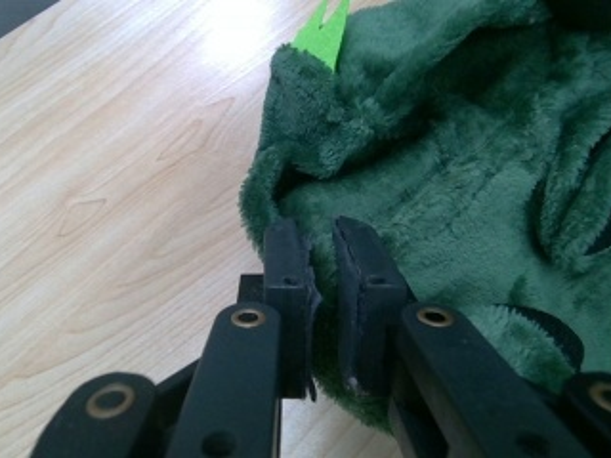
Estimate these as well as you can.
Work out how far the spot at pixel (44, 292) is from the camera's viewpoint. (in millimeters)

Its depth is about 204 mm.

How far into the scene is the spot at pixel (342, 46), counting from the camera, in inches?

The spot at pixel (342, 46) sits about 4.7 in away.

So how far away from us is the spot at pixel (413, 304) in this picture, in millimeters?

Estimated at 77 mm.

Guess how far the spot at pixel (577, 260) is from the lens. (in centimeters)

11.9 cm or so.

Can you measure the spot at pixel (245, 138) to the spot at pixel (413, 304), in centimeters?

Best guess: 18.7 cm.

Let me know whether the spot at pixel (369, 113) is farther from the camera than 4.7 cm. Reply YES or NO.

YES

